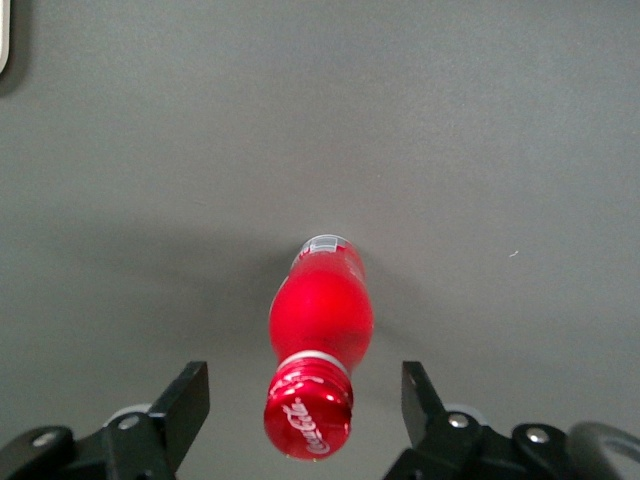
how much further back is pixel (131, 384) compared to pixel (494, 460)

23.0 centimeters.

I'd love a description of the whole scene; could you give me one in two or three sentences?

The camera looks toward a plain grey surface with a shiny red bottle on it, its cap marked with white Coca-Cola lettering. Black gripper jaws with silver screws reach in from the bottom left and bottom right, and soft shadows spread around the bottle. Part of a pale object peeks in at the top left corner.

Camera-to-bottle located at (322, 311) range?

16.8 centimeters.

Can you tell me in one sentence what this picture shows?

A red Coca-Cola bottle stands on a plain grey surface between the two black jaws of a gripper.

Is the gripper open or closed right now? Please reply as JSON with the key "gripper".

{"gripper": "open"}

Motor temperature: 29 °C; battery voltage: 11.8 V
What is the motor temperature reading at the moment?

29 °C

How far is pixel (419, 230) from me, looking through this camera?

29.1 centimeters.

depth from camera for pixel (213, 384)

31.8 centimeters.

